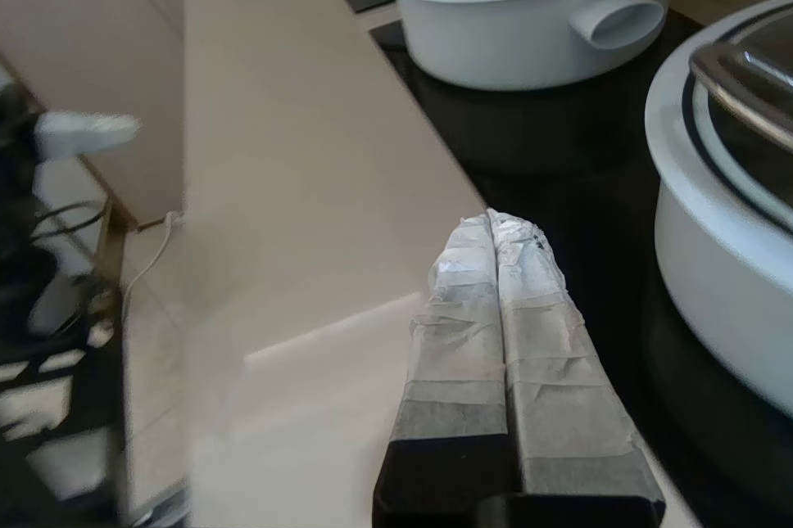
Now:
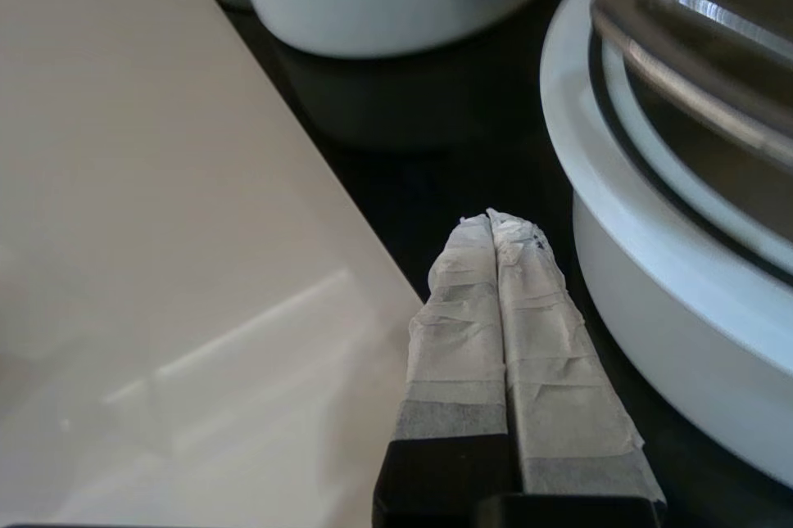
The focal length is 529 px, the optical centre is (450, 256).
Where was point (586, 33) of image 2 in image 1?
[684, 76]
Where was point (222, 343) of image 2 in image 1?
[374, 281]
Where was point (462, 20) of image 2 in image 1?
[577, 67]
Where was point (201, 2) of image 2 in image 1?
[358, 35]
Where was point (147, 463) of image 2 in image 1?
[319, 352]
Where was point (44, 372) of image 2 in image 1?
[240, 286]
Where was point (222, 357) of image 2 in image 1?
[374, 290]
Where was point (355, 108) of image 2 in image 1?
[483, 127]
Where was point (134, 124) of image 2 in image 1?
[305, 122]
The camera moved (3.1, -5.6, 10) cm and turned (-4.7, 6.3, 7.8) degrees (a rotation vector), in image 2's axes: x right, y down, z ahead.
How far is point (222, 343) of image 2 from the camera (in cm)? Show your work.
In image 1: (374, 281)
Lens distortion: small
Corrected for the turn = (374, 281) rotated by (4.7, -6.3, -7.8) degrees = (315, 252)
Shift in x = 315 - 222 = 93 px
Pixels from centre = 315 - 450 = -135 px
Depth = (focal length × move right - pixels from centre × move ahead) / shift = (529 × 3.1 - (-135) × 10) / 93 = (1639.9 - (-1350)) / 93 = 2989.9 / 93 = 32.1 cm
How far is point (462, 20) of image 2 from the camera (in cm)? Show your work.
In image 1: (577, 67)
Lens distortion: small
Corrected for the turn = (577, 67) rotated by (4.7, -6.3, -7.8) degrees = (490, 8)
Shift in x = 490 - 462 = 28 px
Pixels from centre = 490 - 450 = 40 px
Depth = (focal length × move right - pixels from centre × move ahead) / shift = (529 × 3.1 - 40 × 10) / 28 = (1639.9 - 400) / 28 = 1239.9 / 28 = 44.3 cm
